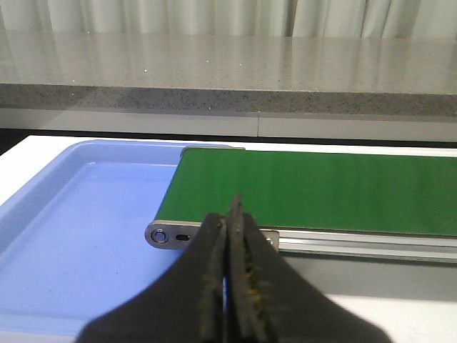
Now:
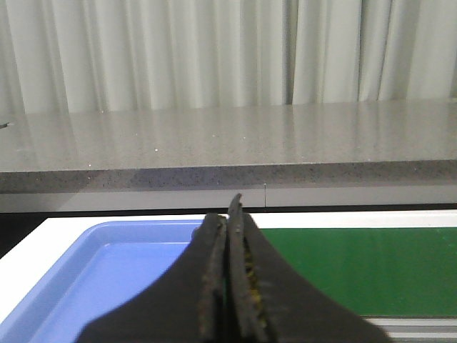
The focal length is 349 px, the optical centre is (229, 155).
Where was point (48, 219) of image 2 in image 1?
[29, 136]
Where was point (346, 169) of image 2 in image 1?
[345, 100]
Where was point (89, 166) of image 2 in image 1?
[73, 82]
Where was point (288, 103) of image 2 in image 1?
[287, 35]
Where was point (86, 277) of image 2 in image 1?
[69, 191]
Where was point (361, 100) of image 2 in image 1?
[364, 36]
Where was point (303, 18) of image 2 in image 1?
out of view
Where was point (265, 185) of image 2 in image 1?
[259, 113]
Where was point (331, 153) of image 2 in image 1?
[331, 83]
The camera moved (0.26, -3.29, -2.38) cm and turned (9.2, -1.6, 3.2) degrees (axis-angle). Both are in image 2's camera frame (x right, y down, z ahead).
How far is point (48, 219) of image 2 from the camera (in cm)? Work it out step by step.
Match in image 1: (29, 136)
Lens distortion: small
Without the rotation = (29, 136) rotated by (-9.2, 1.6, -3.2) degrees = (41, 203)
Shift in y = 203 - 219 = -16 px
Pixels from centre = 203 - 155 = 48 px
Depth = (focal length * move down - pixels from centre * move ahead) / shift = (349 * (-3.29) - 48 * (-2.38)) / (-16) = (-1148.21 - (-114.24)) / (-16) = -1033.97 / (-16) = 64.6 cm
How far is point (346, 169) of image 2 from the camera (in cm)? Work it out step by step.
Match in image 1: (345, 100)
Lens distortion: small
Without the rotation = (345, 100) rotated by (-9.2, 1.6, -3.2) degrees = (353, 150)
Shift in y = 150 - 169 = -19 px
Pixels from centre = 150 - 155 = -5 px
Depth = (focal length * move down - pixels from centre * move ahead) / shift = (349 * (-3.29) - (-5) * (-2.38)) / (-19) = (-1148.21 - 11.9) / (-19) = -1160.11 / (-19) = 61.1 cm
